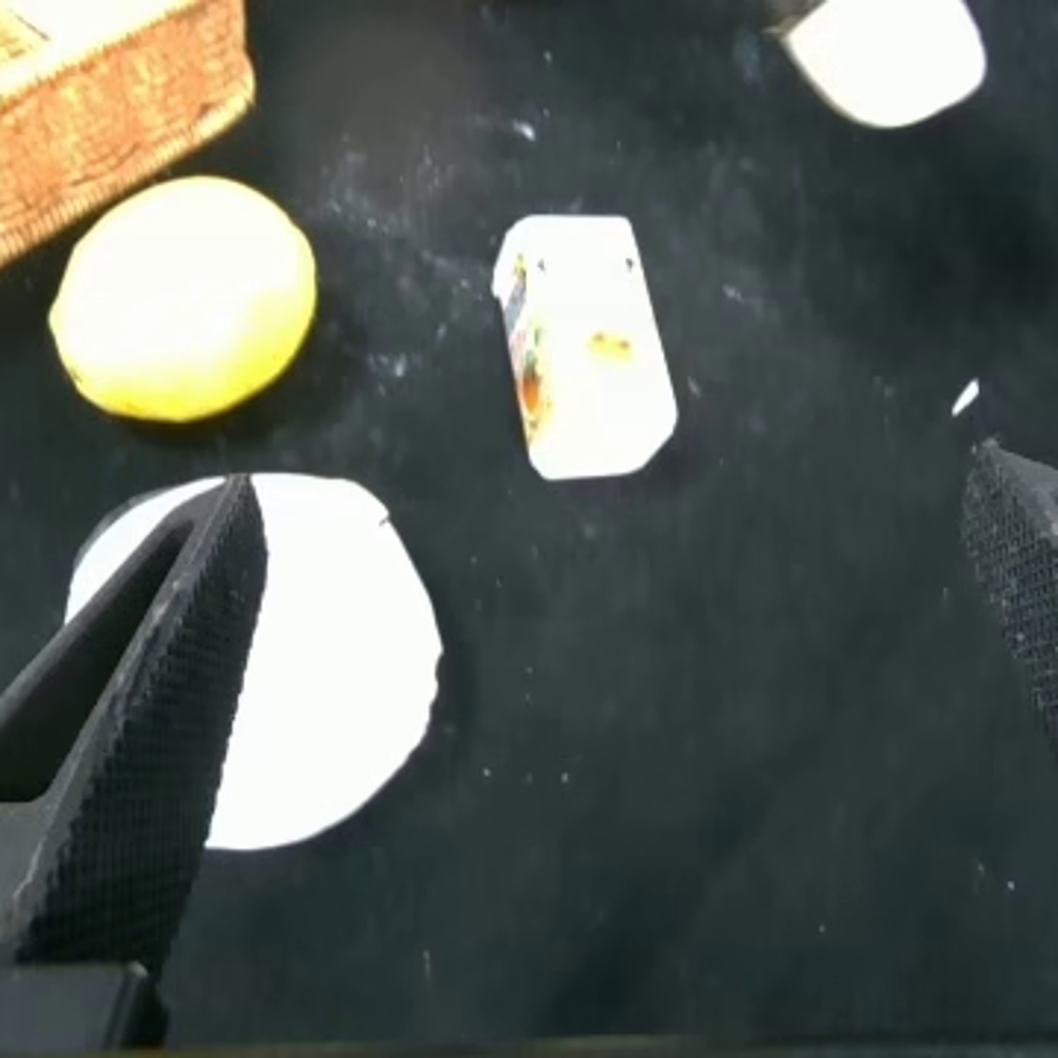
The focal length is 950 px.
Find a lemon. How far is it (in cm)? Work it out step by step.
Position in the image: (180, 318)
Opposite edges: (62, 361), (304, 240)
Size in the image = sqrt((304 - 62)**2 + (361 - 240)**2) = 271 px
Actual size ~ 7.8 cm
Depth = focal length * actual size / size in the image = 950 * 7.8 / 271 = 27.3 cm
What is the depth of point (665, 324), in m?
0.366
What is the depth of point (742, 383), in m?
0.366
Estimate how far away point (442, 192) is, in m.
0.363
